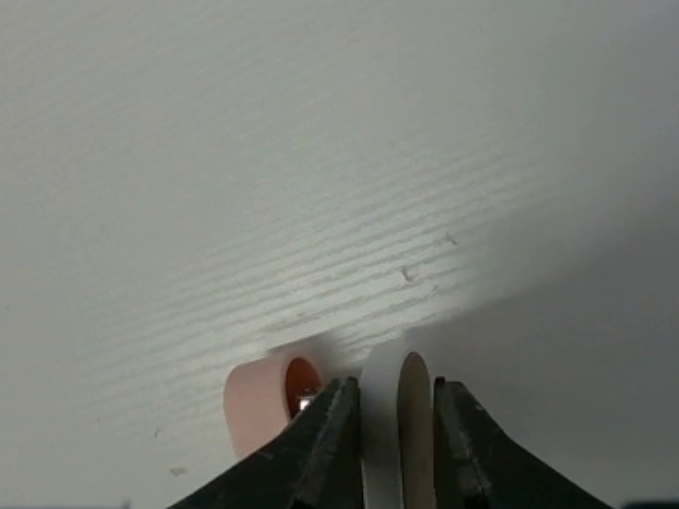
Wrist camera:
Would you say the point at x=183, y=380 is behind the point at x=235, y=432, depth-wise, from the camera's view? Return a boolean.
True
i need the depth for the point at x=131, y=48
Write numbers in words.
Eighteen centimetres
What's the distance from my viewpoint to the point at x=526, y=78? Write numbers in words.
Fifteen centimetres
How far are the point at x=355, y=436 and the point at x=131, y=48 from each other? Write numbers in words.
Eleven centimetres
